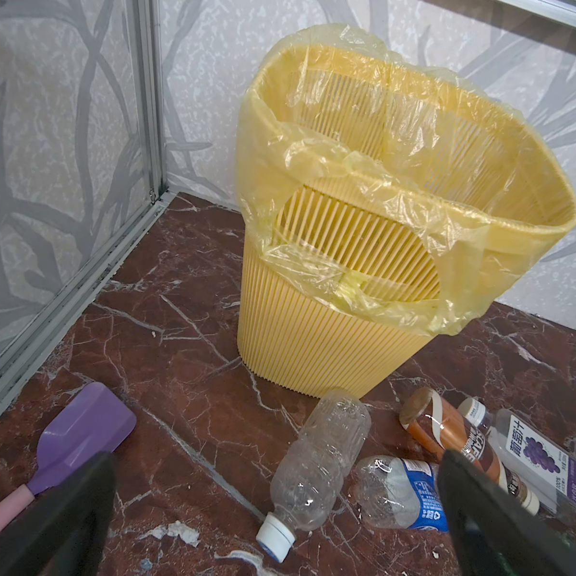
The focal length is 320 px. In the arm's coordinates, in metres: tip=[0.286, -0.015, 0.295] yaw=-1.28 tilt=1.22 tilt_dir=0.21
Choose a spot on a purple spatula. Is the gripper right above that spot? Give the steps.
Purple spatula: at (86, 438)
Going straight down, the gripper lands at: (205, 563)
Gap right in the image ≈ -0.133 m
Gap up in the image ≈ 0.091 m
Image right, in the arm's axes = (cos(yaw), sin(yaw)) = (cos(-1.28), sin(-1.28)) = (0.287, -0.958)
Image up, in the arm's axes = (-sin(yaw), cos(yaw)) = (0.958, 0.287)
Move = gap right · image right + gap up · image up = -0.133 · (0.287, -0.958) + 0.091 · (0.958, 0.287) = (0.049, 0.154) m
Goal = tip + move = (0.286, -0.015) + (0.049, 0.154) = (0.335, 0.139) m
Length of the move = √(0.049² + 0.154²) = 0.162 m
Lined up (within 0.02 m)? 0.162 ≥ 0.02, so no
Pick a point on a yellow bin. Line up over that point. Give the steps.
Yellow bin: at (315, 339)
Going straight down, the gripper lands at: (205, 563)
Gap right in the image ≈ 0.077 m
Gap up in the image ≈ 0.156 m
Image right, in the arm's axes = (cos(yaw), sin(yaw)) = (cos(-1.28), sin(-1.28)) = (0.287, -0.958)
Image up, in the arm's axes = (-sin(yaw), cos(yaw)) = (0.958, 0.287)
Move = gap right · image right + gap up · image up = 0.077 · (0.287, -0.958) + 0.156 · (0.958, 0.287) = (0.172, -0.029) m
Goal = tip + move = (0.286, -0.015) + (0.172, -0.029) = (0.458, -0.044) m
Length of the move = √(0.172² + (-0.029)²) = 0.174 m
Lined up before the move (within 0.02 m)? 0.174 ≥ 0.02, so no
